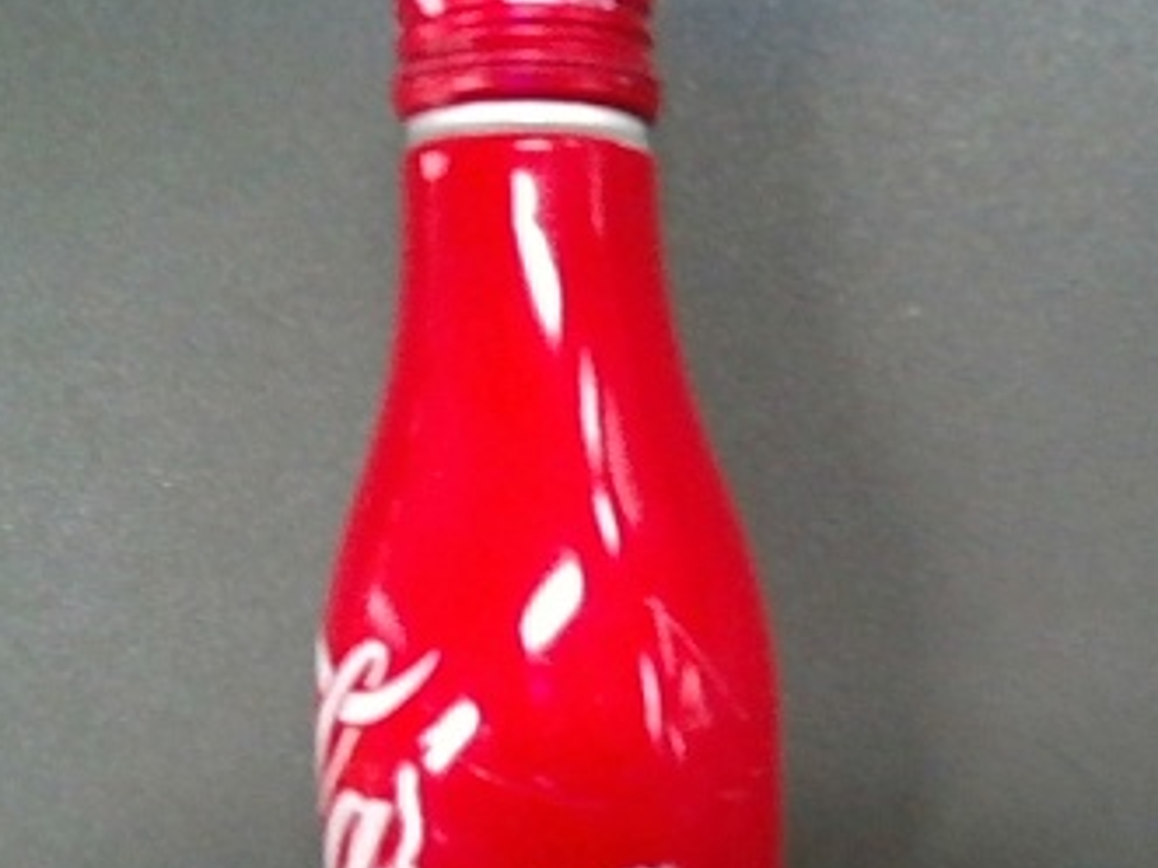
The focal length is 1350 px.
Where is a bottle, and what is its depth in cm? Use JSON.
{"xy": [547, 687], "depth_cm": 12.5}
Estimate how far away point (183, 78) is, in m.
0.172
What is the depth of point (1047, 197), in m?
0.166
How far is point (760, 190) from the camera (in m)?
0.168
